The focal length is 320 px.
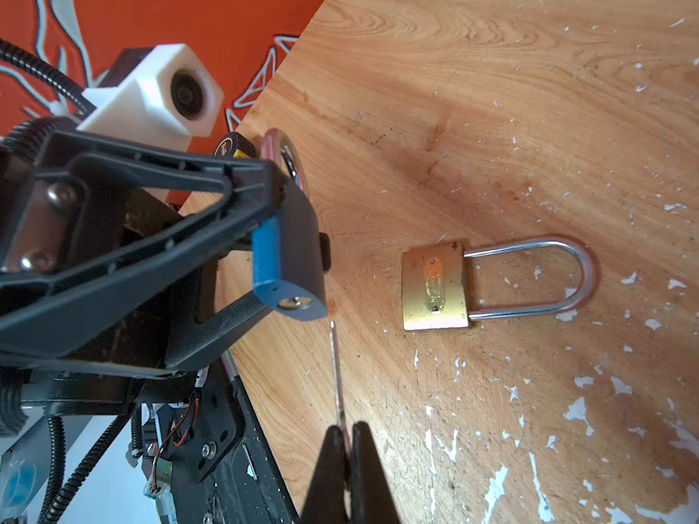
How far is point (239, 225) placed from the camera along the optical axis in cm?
8.6

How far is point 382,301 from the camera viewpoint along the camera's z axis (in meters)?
0.260

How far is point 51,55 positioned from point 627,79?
0.587 metres

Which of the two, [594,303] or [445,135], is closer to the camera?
[594,303]

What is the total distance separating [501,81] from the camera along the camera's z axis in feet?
0.863

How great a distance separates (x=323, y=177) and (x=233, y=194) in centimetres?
26.7

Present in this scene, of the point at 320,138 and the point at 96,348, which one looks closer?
the point at 96,348

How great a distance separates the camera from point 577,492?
164 millimetres

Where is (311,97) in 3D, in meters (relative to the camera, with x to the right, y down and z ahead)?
(-0.049, -0.198, 0.409)

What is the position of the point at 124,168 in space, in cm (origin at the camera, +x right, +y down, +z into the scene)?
(-7.0, -2.7, 9.9)

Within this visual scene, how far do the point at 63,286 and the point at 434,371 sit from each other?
0.201 meters

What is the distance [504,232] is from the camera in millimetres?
224

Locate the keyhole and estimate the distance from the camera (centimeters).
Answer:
(293, 303), 9.9 centimeters

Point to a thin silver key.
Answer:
(336, 371)

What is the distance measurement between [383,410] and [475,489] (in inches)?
2.75

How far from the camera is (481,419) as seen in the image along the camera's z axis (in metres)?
0.197

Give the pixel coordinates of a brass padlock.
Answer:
(433,287)

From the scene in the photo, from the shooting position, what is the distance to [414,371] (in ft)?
0.749

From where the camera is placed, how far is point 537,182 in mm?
222

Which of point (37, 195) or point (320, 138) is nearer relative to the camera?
point (37, 195)
